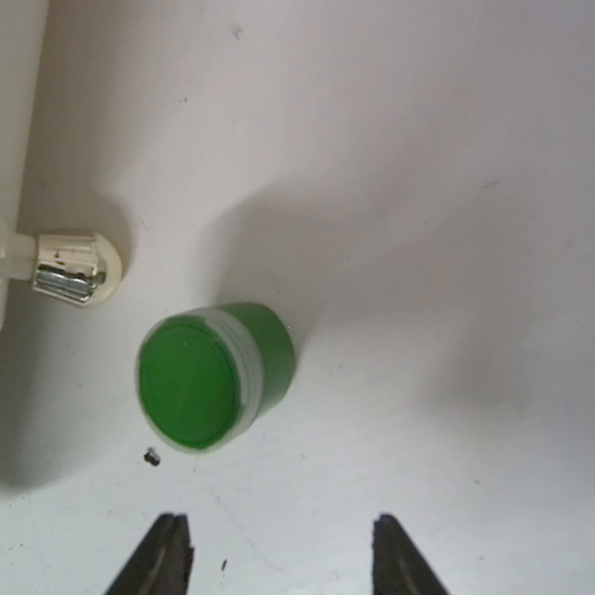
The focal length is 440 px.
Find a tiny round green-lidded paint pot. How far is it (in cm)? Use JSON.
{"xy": [217, 356], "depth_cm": 10.5}
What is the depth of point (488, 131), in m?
0.106
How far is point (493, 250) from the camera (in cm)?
10.7
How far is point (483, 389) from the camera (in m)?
0.110
